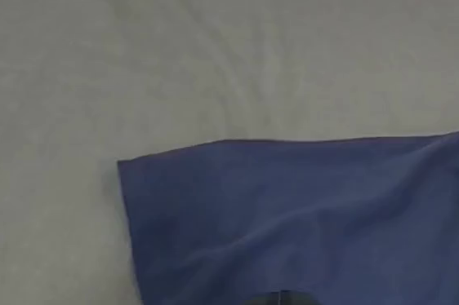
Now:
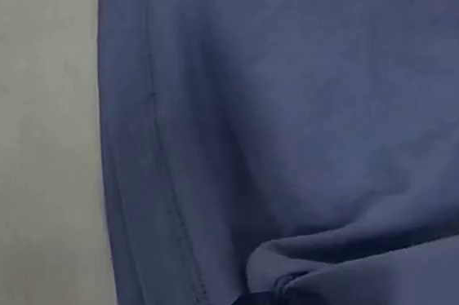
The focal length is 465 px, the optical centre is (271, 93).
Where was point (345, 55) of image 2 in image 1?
out of view
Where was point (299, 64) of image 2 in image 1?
out of view
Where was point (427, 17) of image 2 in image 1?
out of view
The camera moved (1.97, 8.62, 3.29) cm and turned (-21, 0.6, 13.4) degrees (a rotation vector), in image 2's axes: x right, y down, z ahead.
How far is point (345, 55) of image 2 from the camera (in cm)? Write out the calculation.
In image 1: out of view, so can't triangulate
Depth by eye: about 18.1 cm
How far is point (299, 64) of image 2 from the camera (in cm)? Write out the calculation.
In image 1: out of view, so can't triangulate
Depth by eye: about 17.7 cm
